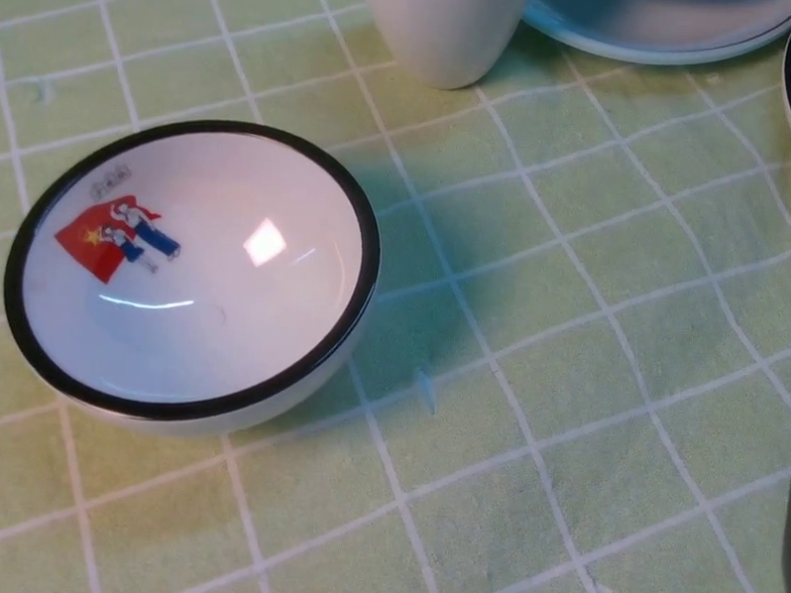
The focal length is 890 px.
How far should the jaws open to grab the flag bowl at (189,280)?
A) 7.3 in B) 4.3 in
B)
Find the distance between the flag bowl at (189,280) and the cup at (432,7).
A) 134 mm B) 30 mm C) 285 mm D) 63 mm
A)
